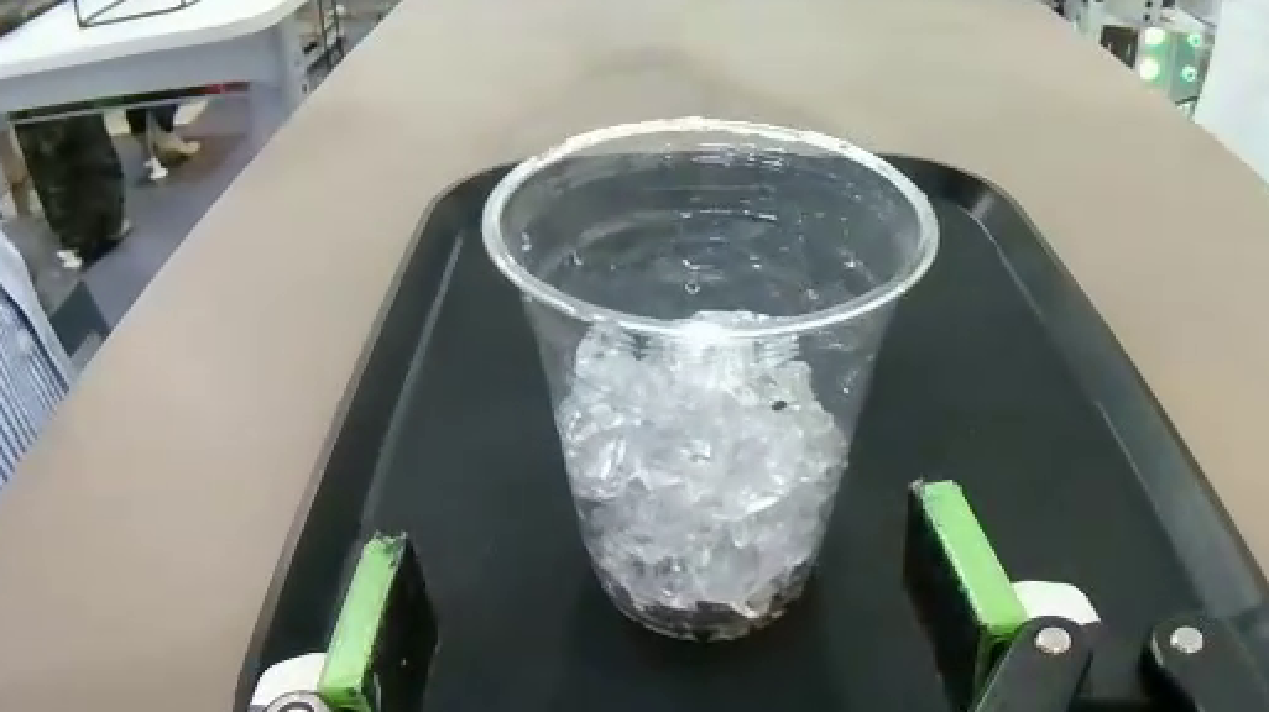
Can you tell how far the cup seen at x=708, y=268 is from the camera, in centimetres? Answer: 22.6 cm
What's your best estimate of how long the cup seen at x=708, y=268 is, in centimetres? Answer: 11.1 cm
